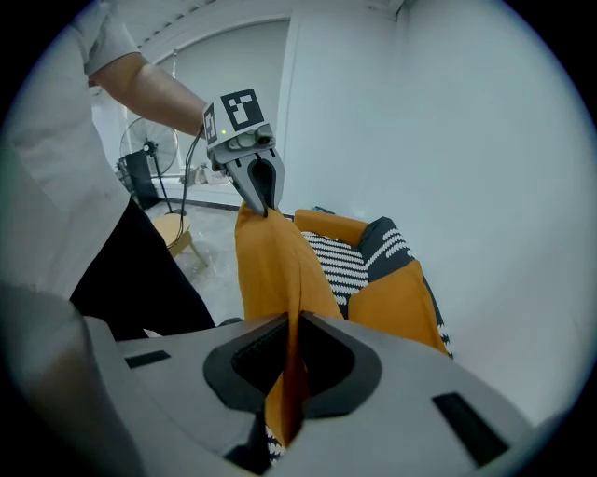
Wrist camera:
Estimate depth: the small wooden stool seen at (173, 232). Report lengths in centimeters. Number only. 78.3
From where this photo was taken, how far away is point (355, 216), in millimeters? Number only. 1577
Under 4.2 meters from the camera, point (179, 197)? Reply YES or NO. YES
